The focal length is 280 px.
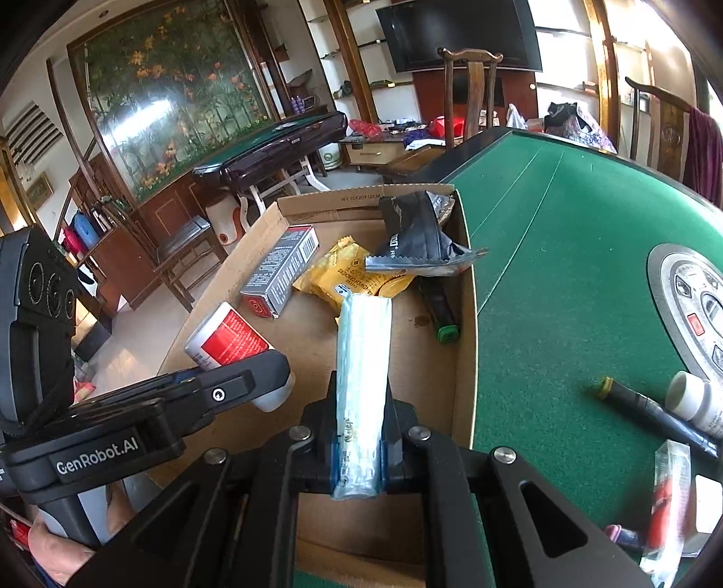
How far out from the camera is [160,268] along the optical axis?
1.258 meters

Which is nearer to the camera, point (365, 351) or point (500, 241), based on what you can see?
point (365, 351)

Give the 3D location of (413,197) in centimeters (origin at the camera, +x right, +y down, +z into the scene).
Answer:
(4.2, -8.3, 19.8)

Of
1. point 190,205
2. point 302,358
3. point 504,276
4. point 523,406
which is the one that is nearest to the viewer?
point 523,406

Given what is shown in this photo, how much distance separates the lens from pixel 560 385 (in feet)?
0.457

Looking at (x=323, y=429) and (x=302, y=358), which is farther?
(x=302, y=358)

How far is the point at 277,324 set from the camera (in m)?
0.218

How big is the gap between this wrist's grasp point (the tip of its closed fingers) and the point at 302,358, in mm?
73

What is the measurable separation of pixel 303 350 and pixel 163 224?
9.030 feet

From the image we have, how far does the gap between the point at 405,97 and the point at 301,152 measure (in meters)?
1.466

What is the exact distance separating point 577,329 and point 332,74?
3.186 m

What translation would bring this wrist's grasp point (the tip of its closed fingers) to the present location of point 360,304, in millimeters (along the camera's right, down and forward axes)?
(0, -37, -26)

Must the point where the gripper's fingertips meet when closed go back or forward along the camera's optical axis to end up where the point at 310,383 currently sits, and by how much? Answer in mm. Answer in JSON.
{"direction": "forward", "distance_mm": 48}

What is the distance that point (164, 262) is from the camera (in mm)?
1283

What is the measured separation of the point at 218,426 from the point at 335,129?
180.2cm

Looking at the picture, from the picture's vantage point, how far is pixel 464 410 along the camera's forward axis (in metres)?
0.124

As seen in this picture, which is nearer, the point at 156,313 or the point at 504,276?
the point at 504,276

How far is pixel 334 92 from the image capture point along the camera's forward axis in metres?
2.302

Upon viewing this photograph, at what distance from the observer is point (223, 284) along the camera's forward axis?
23.7cm

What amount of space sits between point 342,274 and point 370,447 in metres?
0.139

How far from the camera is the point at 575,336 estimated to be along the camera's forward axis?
6.17 inches

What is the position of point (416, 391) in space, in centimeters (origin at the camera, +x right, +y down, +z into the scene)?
(3.5, 5.1, 15.9)

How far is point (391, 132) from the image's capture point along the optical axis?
7.124 feet

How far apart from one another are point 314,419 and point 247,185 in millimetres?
1555

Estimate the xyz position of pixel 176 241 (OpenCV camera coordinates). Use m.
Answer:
(-1.142, -0.406, 1.442)

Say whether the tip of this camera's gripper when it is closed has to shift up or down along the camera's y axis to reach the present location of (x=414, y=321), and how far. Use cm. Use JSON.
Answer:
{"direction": "up", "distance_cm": 2.6}

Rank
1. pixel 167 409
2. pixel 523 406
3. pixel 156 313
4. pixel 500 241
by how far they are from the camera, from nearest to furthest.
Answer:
pixel 167 409 → pixel 523 406 → pixel 500 241 → pixel 156 313
